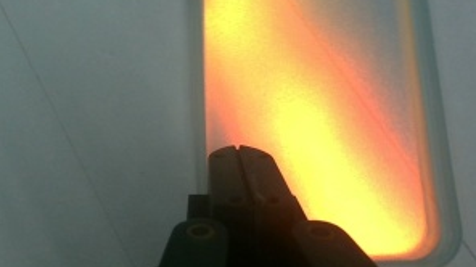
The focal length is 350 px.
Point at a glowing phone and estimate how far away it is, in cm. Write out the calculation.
Location: (324, 87)
Edge pixels: (206, 117), (421, 108)
Apparent size = sqrt((421 - 206)^2 + (117 - 108)^2) = 215 px
True size ≈ 7.0 cm
Depth = focal length * true size / apparent size = 350 * 7.0 / 215 = 11.4 cm
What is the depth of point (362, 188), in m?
0.111
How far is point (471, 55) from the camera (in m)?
0.113
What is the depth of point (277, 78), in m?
0.120
